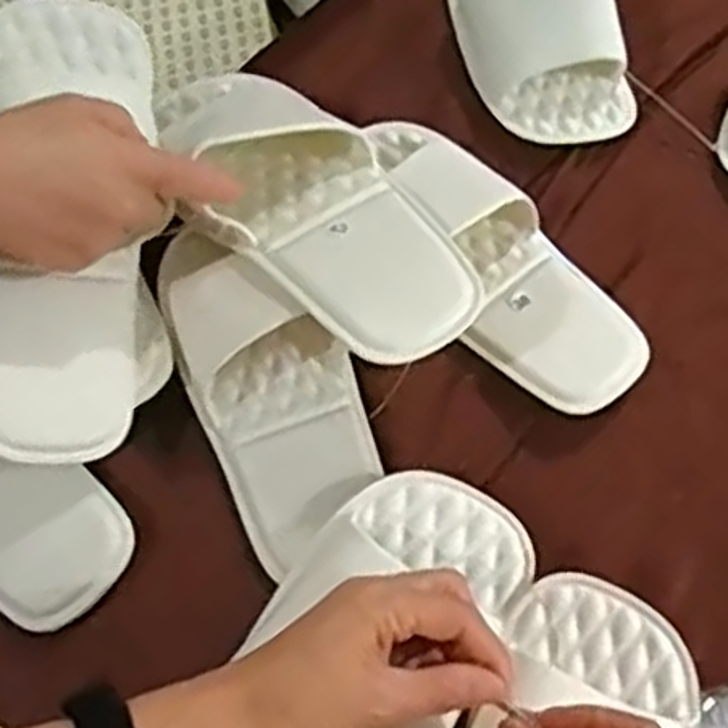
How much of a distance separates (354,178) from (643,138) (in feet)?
0.661

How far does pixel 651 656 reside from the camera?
53.9 cm

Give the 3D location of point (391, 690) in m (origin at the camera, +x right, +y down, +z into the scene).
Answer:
(0.012, 0.135, 0.442)

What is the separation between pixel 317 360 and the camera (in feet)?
1.996

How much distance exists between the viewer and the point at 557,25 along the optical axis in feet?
2.121

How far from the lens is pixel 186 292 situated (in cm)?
59.8

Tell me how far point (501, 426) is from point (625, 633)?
0.132m

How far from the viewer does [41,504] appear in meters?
0.568

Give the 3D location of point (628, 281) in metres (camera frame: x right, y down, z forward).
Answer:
(0.165, -0.052, 0.635)

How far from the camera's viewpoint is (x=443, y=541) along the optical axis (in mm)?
558

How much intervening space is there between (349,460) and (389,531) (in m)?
0.049

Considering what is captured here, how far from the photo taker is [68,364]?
1.872ft

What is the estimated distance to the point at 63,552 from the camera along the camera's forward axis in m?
0.560

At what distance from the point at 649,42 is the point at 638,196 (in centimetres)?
12.6

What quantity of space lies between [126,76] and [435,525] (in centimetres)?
32.5

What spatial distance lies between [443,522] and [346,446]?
69mm

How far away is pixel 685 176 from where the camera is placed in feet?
2.154

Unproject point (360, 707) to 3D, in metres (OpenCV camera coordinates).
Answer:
(-0.001, 0.141, 0.436)
